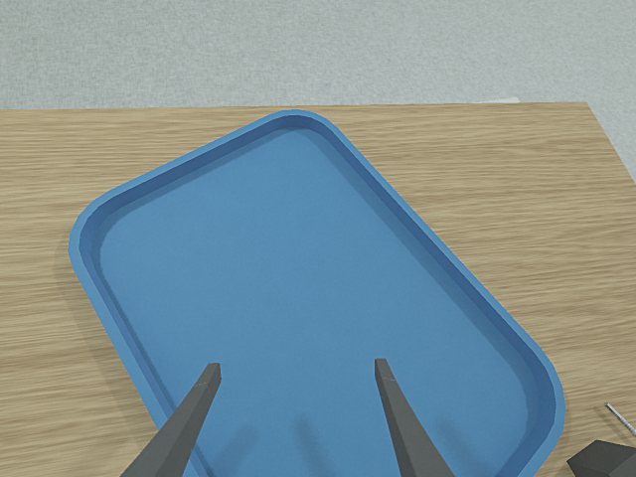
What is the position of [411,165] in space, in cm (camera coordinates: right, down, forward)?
(7.7, -6.0, 25.9)

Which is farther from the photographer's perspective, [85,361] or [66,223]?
[66,223]

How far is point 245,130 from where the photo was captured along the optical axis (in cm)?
23.4

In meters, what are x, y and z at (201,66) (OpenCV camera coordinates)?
(-0.501, -0.739, 1.351)

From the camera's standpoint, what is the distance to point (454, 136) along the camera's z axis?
0.28m

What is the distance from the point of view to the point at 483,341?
20.6cm

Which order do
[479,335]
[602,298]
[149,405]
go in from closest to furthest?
[149,405]
[479,335]
[602,298]

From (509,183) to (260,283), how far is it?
21.9cm

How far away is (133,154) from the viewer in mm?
234

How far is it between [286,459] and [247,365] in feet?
0.17

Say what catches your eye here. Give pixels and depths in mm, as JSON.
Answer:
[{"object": "tray", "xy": [308, 312], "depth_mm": 200}]

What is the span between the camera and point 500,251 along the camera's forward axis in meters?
0.24

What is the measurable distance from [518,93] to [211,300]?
182.7cm

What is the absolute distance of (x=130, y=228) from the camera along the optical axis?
20.8cm

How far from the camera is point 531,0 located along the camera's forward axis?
1.85 m

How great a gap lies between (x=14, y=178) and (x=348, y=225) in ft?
0.76

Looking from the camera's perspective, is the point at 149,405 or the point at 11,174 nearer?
the point at 149,405

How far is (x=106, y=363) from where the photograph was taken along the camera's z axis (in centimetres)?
17.9
